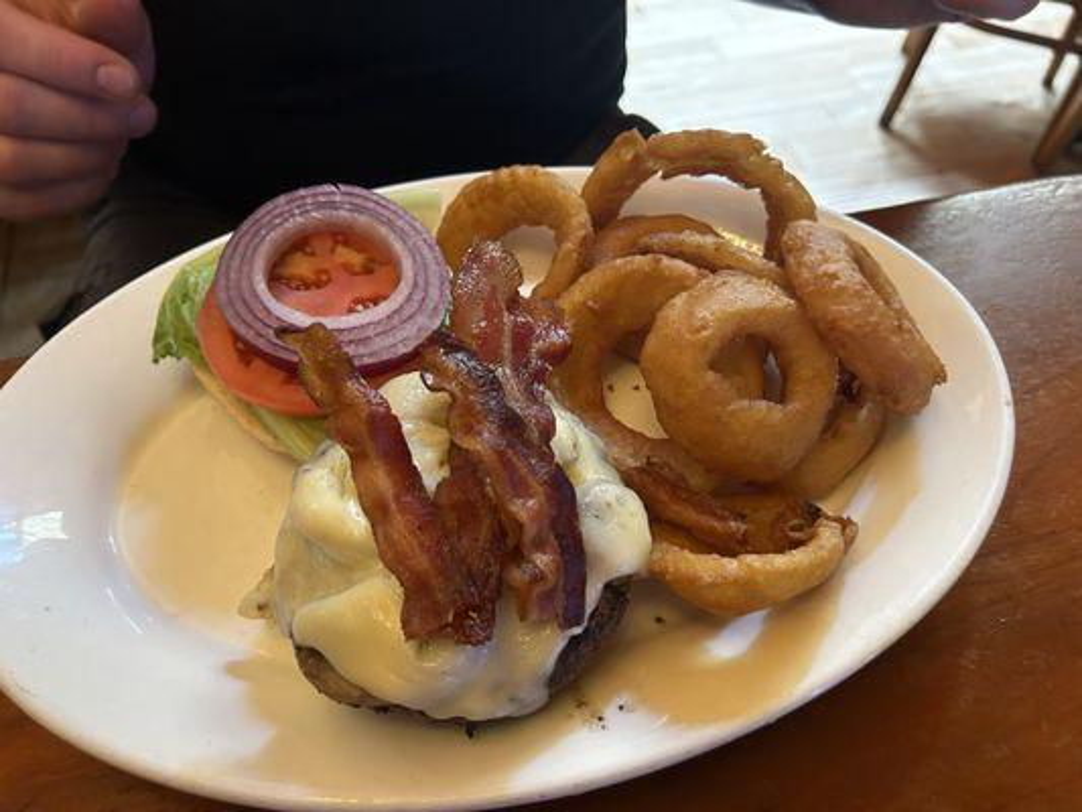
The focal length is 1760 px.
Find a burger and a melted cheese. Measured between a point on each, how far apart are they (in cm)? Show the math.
Burger: at (411, 459), depth ≈ 51.6 cm
Melted cheese: at (370, 597), depth ≈ 51.1 cm
Gap across the image ≈ 4.2 cm
Depth gap = 51.6 − 51.1 = 0.5 cm
Total distance = √(gap across the image² + depth gap²) = √(4.2² + 0.5²) = 4.2 cm
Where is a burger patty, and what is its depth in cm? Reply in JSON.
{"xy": [555, 681], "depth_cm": 52.1}
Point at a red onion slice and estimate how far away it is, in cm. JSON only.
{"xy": [352, 329], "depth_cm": 65.1}
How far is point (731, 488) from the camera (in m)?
0.611
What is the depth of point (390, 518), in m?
0.503
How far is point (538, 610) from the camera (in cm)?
50.0
